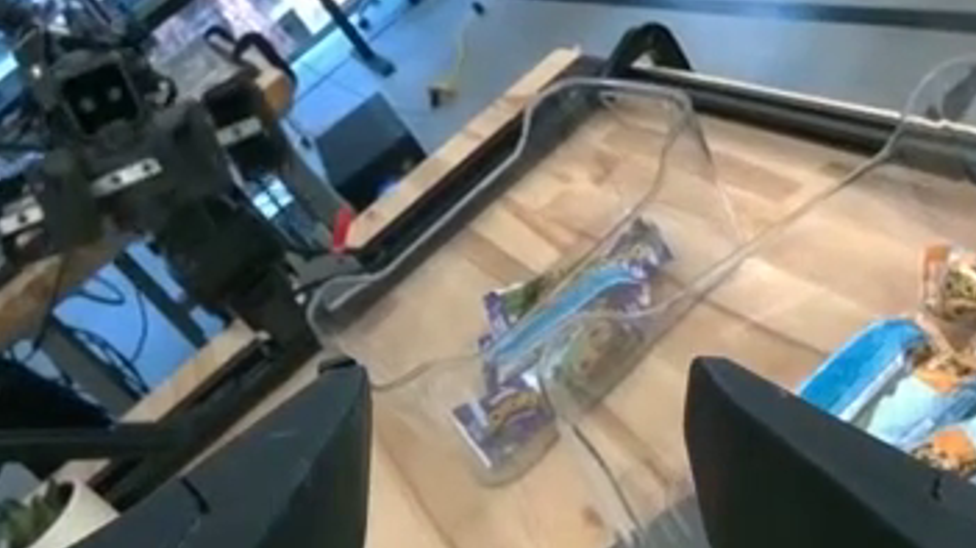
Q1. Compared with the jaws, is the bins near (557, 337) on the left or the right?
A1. Right.

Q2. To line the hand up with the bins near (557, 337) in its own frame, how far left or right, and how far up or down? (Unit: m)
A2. Right 0.047 m and down 0.186 m.

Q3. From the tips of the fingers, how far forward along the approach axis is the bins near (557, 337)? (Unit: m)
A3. Approx. 0.407 m.

